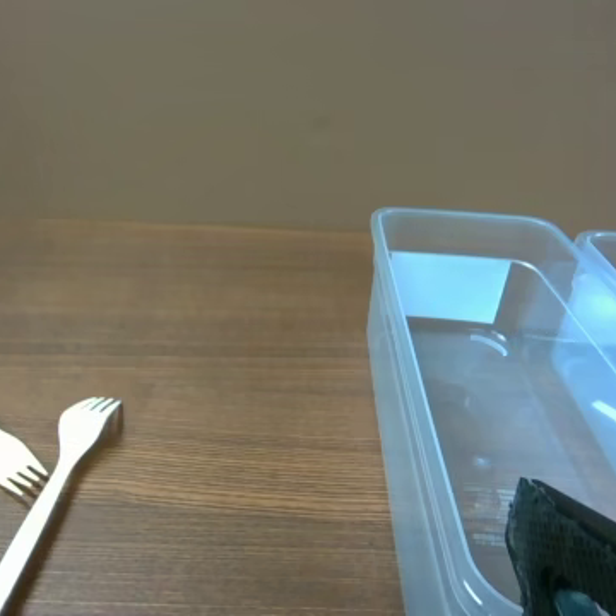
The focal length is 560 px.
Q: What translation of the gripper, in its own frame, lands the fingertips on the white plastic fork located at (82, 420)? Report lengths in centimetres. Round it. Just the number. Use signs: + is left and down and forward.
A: (10, 13, 20)
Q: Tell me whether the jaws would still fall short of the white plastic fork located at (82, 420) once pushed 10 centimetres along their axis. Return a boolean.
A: True
